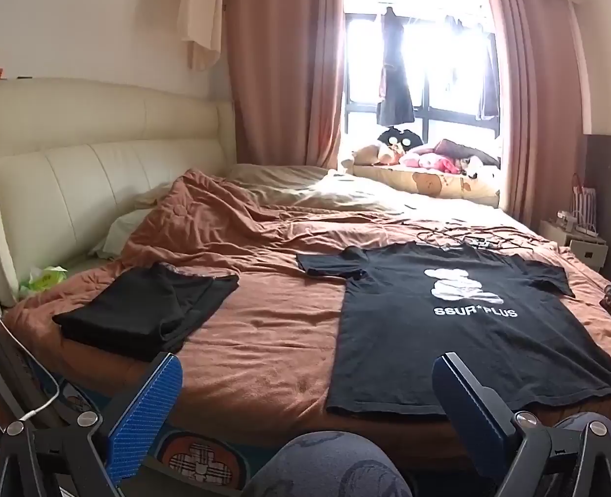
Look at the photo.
1. Depth of point (114, 94) from the viewer?
0.93m
2. Which is nearest the camera out of point (247, 64) and point (464, 134)?
point (247, 64)
3. If you measured from the camera, would point (271, 111) or point (116, 95) be closer?
point (116, 95)
